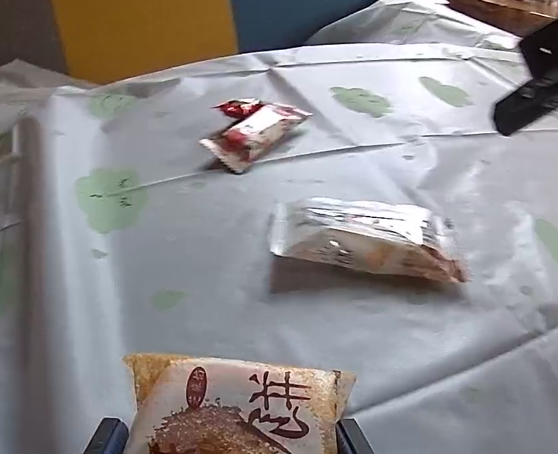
Operator: How much extra depth does the point at 181,79 have over the point at 81,397?
Robot: 23.8 cm
Operator: How much extra depth does the point at 415,191 have over the point at 442,260?
Robot: 5.8 cm
Operator: How much extra depth does the point at 300,119 have over the point at 150,386?
Robot: 18.8 cm
